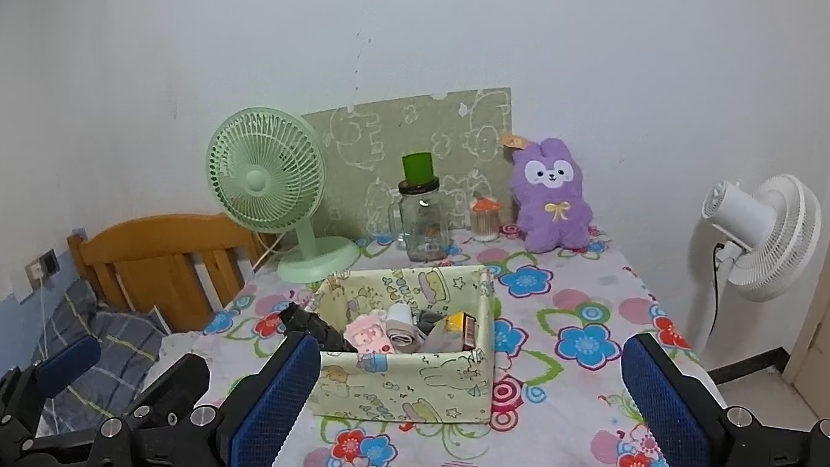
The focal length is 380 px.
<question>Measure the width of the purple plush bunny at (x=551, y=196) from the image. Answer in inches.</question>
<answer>5.1</answer>
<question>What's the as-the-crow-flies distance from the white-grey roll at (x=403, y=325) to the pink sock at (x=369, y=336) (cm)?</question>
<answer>4.2</answer>
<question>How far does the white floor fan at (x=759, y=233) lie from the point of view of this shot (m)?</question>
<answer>0.603</answer>
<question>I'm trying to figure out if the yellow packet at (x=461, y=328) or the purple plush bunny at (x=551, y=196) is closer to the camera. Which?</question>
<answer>yellow packet</answer>
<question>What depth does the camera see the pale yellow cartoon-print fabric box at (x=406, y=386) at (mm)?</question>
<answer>312</answer>
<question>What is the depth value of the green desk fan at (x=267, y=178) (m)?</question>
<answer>0.513</answer>
